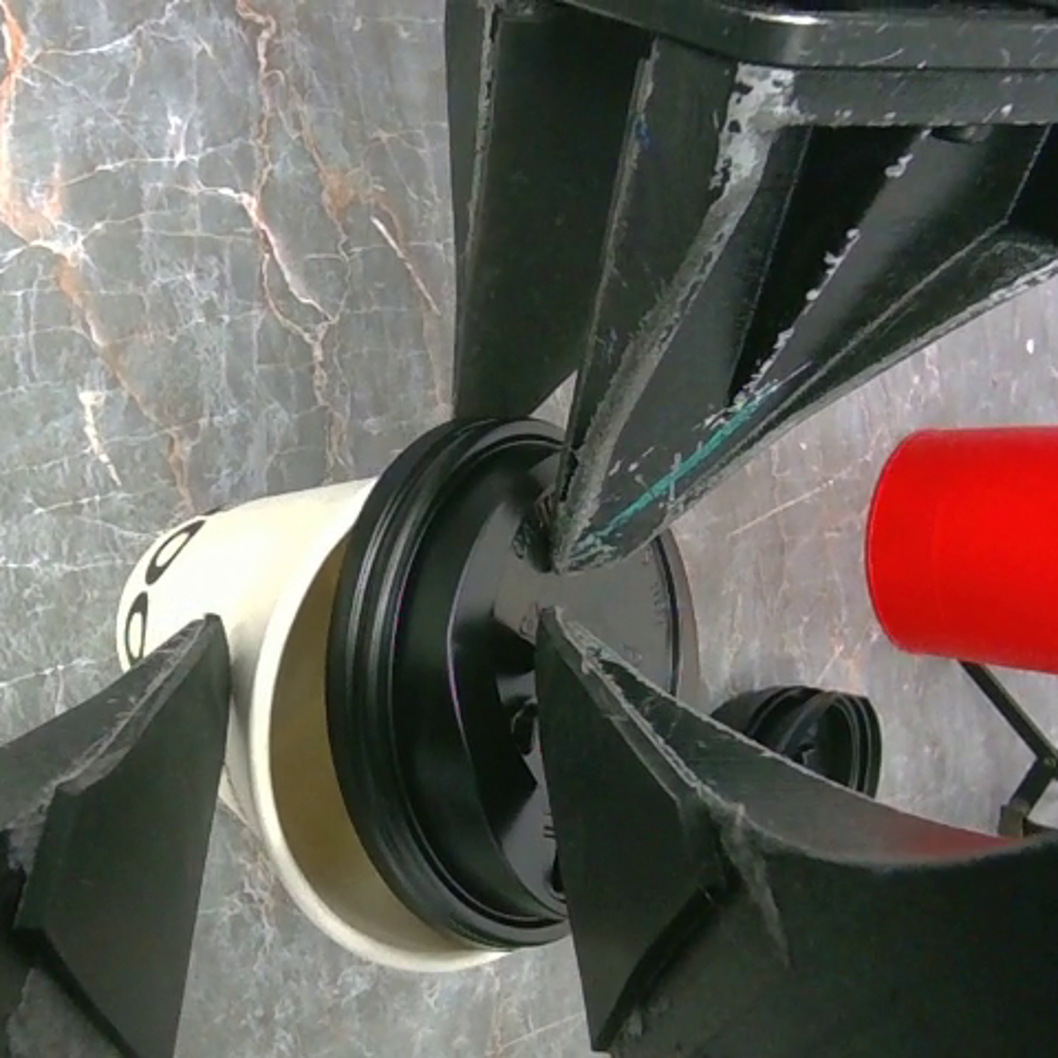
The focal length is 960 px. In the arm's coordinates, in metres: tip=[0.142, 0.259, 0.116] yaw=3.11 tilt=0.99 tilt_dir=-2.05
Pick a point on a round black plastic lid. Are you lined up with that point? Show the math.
Round black plastic lid: pixel (450, 585)
Going straight down, the gripper lands at: (379, 639)
Offset right in the image ≈ 0.007 m
Offset up in the image ≈ 0.009 m
Image right, in the arm's axes = (cos(yaw), sin(yaw)) = (cos(3.11), sin(3.11)) = (-1.000, 0.032)
Image up, in the arm's axes = (-sin(yaw), cos(yaw)) = (-0.032, -1.000)
Move = offset right * image right + offset up * image up = 0.007 * (-1.000, 0.032) + 0.009 * (-0.032, -1.000) = (-0.007, -0.009) m
Target = tip + move = (0.142, 0.259) + (-0.007, -0.009) = (0.135, 0.250) m
Length of the move = sqrt((-0.007)^2 + (-0.009)^2) = 0.011 m
Lined up (within 0.02 m)? 0.011 < 0.02, so yes
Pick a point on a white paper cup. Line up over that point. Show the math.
White paper cup: pixel (241, 567)
Going straight down, the gripper lands at: (379, 639)
Offset right in the image ≈ -0.009 m
Offset up in the image ≈ 0.010 m
Image right, in the arm's axes = (cos(yaw), sin(yaw)) = (cos(3.11), sin(3.11)) = (-1.000, 0.032)
Image up, in the arm's axes = (-sin(yaw), cos(yaw)) = (-0.032, -1.000)
Move = offset right * image right + offset up * image up = -0.009 * (-1.000, 0.032) + 0.010 * (-0.032, -1.000) = (0.009, -0.010) m
Target = tip + move = (0.142, 0.259) + (0.009, -0.010) = (0.151, 0.249) m
Length of the move = sqrt(0.009^2 + (-0.010)^2) = 0.013 m
Lined up before the move (within 0.02 m)? 0.013 < 0.02, so yes
